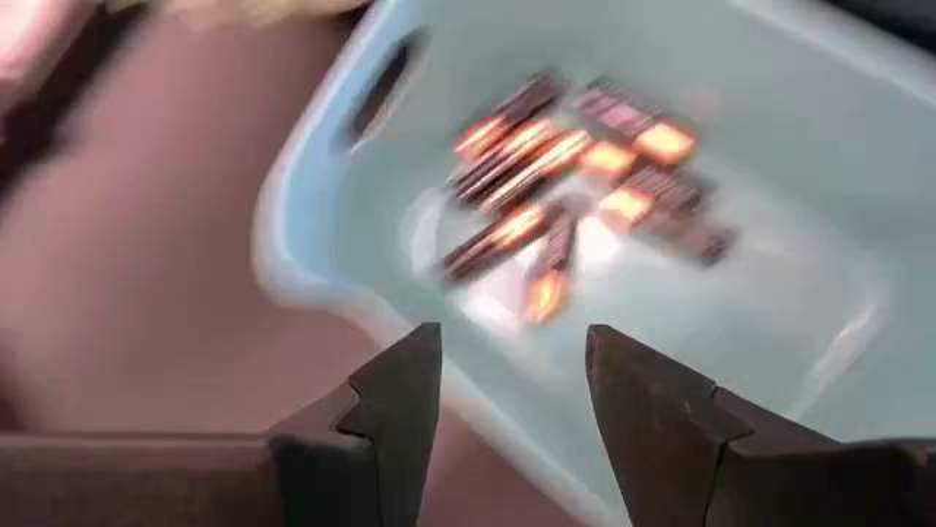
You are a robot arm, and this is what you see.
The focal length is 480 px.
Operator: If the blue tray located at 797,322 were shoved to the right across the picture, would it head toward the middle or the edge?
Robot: the edge
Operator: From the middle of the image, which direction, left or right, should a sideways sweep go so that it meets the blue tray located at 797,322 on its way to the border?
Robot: right
